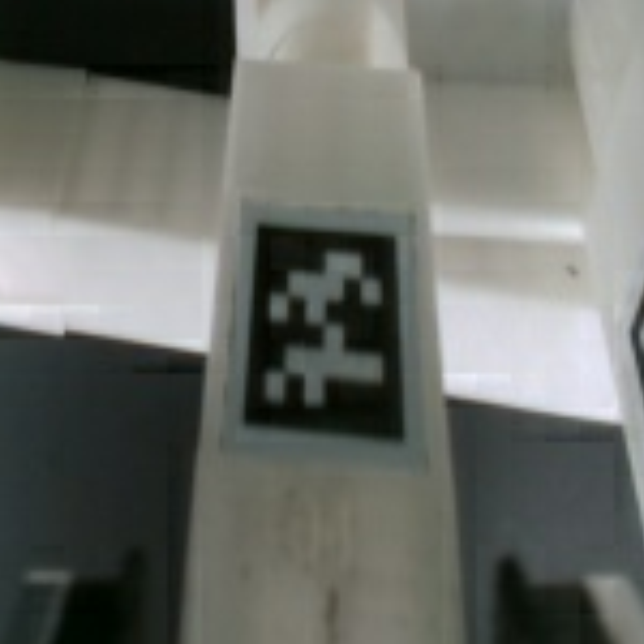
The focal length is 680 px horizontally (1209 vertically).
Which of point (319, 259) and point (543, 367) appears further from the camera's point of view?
point (543, 367)

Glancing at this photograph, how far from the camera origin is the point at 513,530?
231mm

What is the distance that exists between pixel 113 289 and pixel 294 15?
5.5 cm

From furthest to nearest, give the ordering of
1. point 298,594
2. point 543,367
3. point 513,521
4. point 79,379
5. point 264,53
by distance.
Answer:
point 513,521 > point 79,379 > point 543,367 > point 264,53 > point 298,594

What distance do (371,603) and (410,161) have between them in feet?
0.129

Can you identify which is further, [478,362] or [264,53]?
[478,362]

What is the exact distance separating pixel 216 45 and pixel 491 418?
0.106 metres

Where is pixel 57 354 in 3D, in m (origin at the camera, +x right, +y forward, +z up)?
(-0.079, 0.198, -0.005)

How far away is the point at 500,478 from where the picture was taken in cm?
22.1

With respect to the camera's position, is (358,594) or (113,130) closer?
(358,594)

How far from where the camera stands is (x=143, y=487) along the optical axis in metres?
0.222

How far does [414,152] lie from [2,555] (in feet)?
0.651

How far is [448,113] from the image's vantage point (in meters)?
0.145

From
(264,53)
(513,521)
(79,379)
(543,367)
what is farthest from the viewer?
(513,521)

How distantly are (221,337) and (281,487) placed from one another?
0.047 ft

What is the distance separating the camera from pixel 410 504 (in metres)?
0.075

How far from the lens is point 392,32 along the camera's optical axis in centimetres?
12.2

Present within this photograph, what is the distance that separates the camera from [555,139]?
142mm

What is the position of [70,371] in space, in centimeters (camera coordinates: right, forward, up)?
(-7.6, 20.1, -0.8)

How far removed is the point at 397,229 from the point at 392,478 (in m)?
0.022

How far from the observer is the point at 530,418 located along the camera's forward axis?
0.685 ft

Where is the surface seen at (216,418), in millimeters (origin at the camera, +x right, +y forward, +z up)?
(-12, 78, -6)

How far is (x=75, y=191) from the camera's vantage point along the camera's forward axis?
0.458 feet
